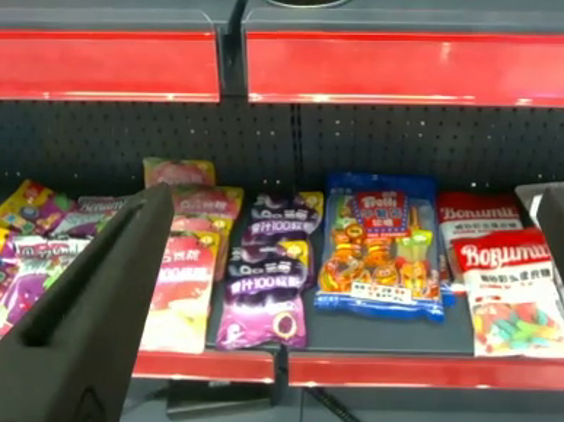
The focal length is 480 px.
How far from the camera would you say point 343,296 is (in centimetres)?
58.9

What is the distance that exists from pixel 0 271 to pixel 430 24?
0.678m

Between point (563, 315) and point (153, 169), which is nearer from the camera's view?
point (563, 315)

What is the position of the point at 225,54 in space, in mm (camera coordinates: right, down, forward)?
(-33, -92, 289)

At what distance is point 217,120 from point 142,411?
576 mm

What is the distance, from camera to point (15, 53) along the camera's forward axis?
12.18 inches

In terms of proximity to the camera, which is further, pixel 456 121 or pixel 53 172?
pixel 53 172

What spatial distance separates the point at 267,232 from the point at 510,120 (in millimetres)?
378

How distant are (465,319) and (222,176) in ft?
1.389

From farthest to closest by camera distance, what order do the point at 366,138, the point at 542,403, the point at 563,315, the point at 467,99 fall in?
the point at 542,403
the point at 366,138
the point at 563,315
the point at 467,99

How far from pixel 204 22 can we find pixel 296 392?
787 mm

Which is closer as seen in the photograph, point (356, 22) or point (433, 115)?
point (356, 22)

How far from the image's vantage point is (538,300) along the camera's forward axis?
56.8cm

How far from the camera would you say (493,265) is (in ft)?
1.939

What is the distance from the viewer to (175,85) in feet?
0.976

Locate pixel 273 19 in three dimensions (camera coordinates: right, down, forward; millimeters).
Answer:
(-5, -110, 280)

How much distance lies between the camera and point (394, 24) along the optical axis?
0.270 metres

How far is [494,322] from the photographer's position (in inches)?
22.25

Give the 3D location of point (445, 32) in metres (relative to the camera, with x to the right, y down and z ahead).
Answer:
(0.091, -0.100, 0.264)

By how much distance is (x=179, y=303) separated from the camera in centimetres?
61.2

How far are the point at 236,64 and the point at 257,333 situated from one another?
37.4 cm

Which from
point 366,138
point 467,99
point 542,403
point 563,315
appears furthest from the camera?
point 542,403

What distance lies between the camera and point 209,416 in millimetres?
897
